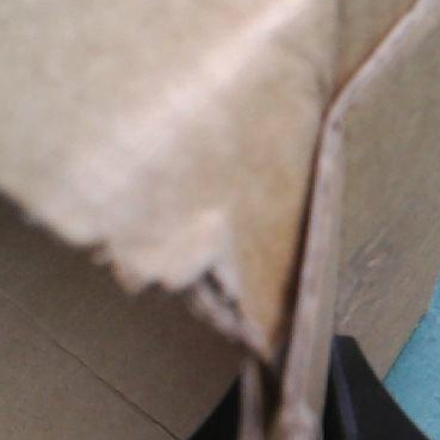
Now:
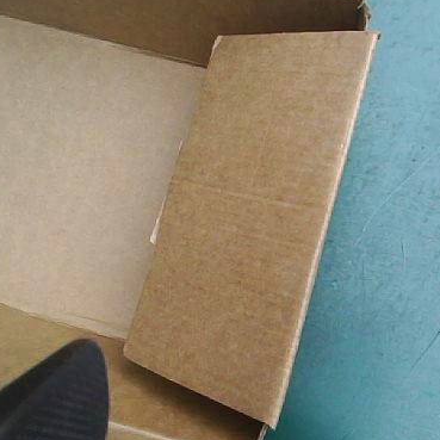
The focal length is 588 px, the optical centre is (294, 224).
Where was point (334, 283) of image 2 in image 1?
out of view
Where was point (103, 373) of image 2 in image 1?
on the gripper
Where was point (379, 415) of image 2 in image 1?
out of view
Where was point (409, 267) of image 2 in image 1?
out of view
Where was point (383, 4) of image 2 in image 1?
out of view
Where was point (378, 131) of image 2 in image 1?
out of view
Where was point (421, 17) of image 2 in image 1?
out of view
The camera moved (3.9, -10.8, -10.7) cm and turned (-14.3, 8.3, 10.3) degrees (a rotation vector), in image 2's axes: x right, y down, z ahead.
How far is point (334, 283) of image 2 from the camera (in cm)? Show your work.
Match in image 1: out of view, so can't triangulate
Estimated depth ~ 35.7 cm
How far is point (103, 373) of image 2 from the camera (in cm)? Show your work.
Match in image 1: it moves with the camera, so can't triangulate
Estimated depth ~ 12.1 cm
